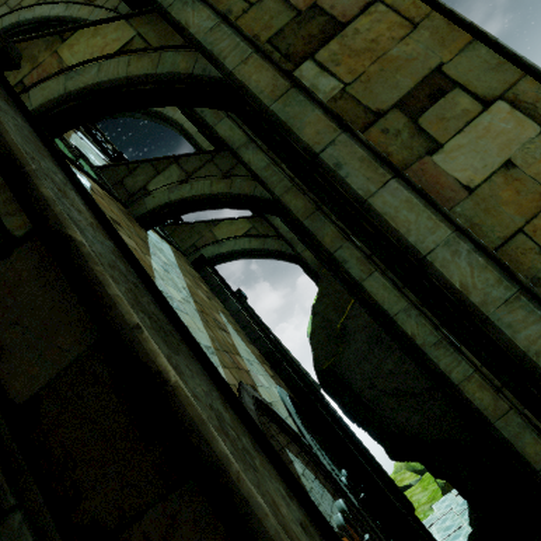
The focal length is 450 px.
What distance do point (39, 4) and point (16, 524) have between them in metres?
16.3

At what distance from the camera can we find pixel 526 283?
4866mm

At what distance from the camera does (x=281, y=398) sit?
10.5 m

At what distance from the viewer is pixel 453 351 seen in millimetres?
8815

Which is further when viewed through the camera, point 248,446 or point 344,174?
point 344,174

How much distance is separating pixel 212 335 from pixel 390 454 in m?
5.70

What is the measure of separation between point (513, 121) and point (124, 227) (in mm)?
6630

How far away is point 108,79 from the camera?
6.64 meters

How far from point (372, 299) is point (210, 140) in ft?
18.1

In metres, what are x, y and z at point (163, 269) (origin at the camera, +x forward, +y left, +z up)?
(9.20, 2.28, 0.01)

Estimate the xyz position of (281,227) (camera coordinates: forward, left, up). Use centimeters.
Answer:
(1470, -27, 139)

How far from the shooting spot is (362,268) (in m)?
9.49

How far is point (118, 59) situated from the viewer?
22.0 feet

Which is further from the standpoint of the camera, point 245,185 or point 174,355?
point 245,185

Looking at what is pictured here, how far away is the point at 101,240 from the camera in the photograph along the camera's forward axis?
1.74 m

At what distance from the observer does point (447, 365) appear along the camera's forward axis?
8.75m

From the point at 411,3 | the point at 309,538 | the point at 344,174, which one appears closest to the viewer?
the point at 309,538

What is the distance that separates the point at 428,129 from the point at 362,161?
0.86 m

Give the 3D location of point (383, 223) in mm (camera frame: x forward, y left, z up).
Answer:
(5308, -1264, 538)

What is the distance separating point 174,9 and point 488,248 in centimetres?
550

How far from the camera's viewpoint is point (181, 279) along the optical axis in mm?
10447

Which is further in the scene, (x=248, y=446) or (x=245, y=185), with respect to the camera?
(x=245, y=185)

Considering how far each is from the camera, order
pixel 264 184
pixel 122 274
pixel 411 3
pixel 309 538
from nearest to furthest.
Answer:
pixel 309 538
pixel 122 274
pixel 411 3
pixel 264 184
